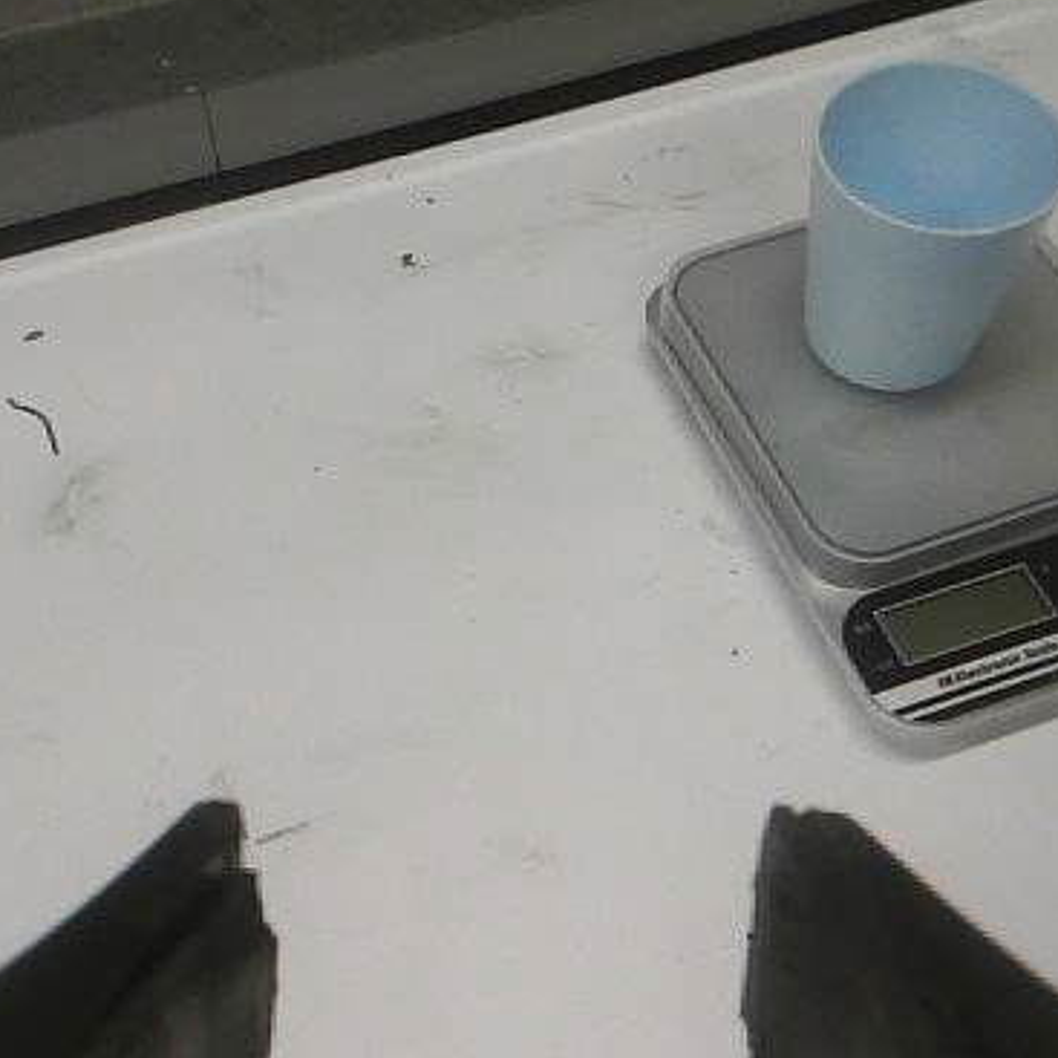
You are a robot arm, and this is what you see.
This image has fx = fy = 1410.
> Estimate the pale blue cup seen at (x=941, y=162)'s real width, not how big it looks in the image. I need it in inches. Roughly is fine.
Maybe 3 inches.
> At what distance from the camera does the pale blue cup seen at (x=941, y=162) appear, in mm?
459 millimeters or so.
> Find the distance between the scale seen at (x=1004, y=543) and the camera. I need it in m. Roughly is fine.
Looks like 0.46 meters.
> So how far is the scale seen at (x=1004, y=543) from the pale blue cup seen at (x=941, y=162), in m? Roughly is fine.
Around 0.12 meters, point to point.
